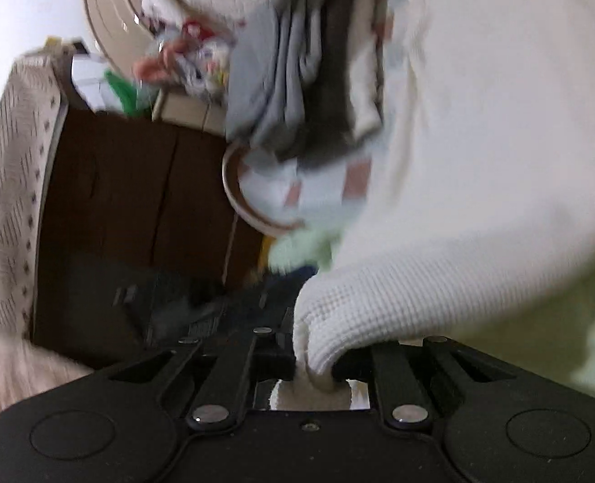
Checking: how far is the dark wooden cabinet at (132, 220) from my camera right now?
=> 75.4 cm
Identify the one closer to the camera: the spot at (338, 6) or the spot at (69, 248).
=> The spot at (338, 6)
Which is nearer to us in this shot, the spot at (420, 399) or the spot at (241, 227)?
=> The spot at (420, 399)
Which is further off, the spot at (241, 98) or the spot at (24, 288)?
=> The spot at (24, 288)
